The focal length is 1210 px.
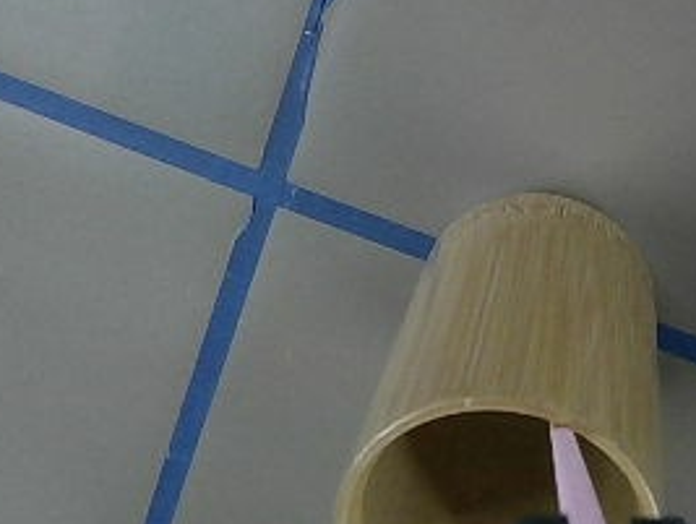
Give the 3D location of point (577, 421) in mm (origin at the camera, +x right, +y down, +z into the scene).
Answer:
(52, 36, 274)

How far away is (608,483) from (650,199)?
0.399ft

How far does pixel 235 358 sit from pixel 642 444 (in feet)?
0.66

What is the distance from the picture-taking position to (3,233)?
452mm

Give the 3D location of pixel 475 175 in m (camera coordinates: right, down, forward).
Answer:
(0.042, -0.028, 0.400)

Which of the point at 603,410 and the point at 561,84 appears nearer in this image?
the point at 603,410

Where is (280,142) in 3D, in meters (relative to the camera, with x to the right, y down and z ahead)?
(-0.023, -0.040, 0.410)

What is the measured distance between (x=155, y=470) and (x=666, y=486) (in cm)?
19.4

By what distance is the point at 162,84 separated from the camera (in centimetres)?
41.1

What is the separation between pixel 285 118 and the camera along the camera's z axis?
40.6cm

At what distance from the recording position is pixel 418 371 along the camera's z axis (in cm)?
30.4

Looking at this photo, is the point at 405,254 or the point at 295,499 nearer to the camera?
the point at 405,254

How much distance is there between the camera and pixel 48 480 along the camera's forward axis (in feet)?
1.64

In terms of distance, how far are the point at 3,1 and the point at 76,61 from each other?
3.0 centimetres

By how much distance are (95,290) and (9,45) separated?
3.66 inches

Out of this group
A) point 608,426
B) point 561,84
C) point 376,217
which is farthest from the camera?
point 376,217

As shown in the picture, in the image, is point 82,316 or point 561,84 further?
point 82,316

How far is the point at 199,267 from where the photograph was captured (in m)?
0.44

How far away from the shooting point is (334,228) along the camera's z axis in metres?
0.42

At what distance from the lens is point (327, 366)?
448 millimetres

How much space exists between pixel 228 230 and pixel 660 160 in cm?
15.1

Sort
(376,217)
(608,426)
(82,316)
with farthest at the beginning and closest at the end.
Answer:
(82,316) > (376,217) > (608,426)

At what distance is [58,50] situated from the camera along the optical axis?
0.41 m
